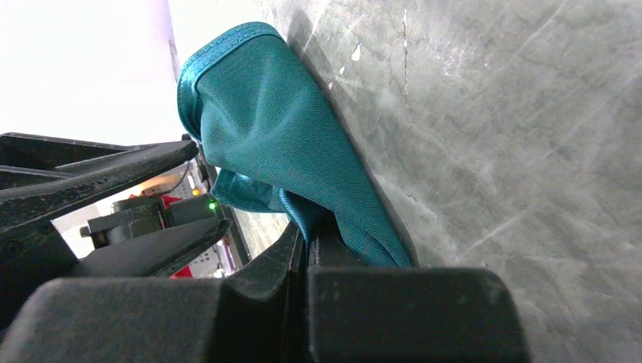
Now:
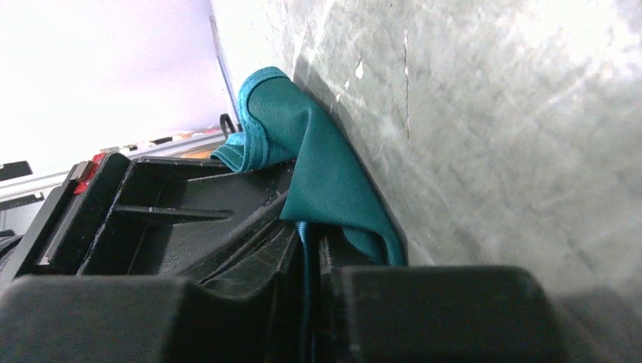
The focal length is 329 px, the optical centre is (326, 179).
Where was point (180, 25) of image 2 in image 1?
[137, 46]
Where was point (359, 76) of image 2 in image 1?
[356, 59]
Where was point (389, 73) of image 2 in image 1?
[388, 49]
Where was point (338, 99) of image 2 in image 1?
[331, 86]
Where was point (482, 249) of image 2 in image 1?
[478, 179]
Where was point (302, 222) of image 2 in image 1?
moved
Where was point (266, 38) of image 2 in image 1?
hidden
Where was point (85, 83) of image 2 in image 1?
[25, 102]
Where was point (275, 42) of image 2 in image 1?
hidden
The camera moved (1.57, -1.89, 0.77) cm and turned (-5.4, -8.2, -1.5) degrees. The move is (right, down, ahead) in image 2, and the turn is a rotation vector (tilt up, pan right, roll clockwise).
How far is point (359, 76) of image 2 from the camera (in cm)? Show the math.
Same point in image 1: (356, 59)
Lens distortion: small
Without the rotation = (356, 59) rotated by (5.4, 8.2, 1.5) degrees = (411, 20)
Parallax in y = 20 - 76 = -56 px
Pixels from centre = 20 - 179 = -159 px
Depth = (focal length * move down - pixels from centre * move ahead) / parallax = (329 * (-1.89) - (-159) * 0.77) / (-56) = (-621.81 - (-122.43)) / (-56) = -499.38 / (-56) = 8.9 cm
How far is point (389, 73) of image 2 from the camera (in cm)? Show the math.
Same point in image 1: (388, 49)
Lens distortion: small
Without the rotation = (388, 49) rotated by (5.4, 8.2, 1.5) degrees = (447, 8)
Parallax in y = 8 - 73 = -65 px
Pixels from centre = 8 - 179 = -171 px
Depth = (focal length * move down - pixels from centre * move ahead) / parallax = (329 * (-1.89) - (-171) * 0.77) / (-65) = (-621.81 - (-131.67)) / (-65) = -490.14 / (-65) = 7.5 cm
